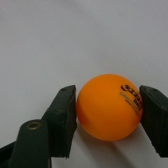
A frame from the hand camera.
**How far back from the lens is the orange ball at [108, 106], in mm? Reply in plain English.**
The orange ball at [108, 106] appears at a camera distance of 73 millimetres.

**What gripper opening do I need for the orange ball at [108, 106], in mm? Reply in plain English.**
In reality, the orange ball at [108, 106] is 34 millimetres wide.

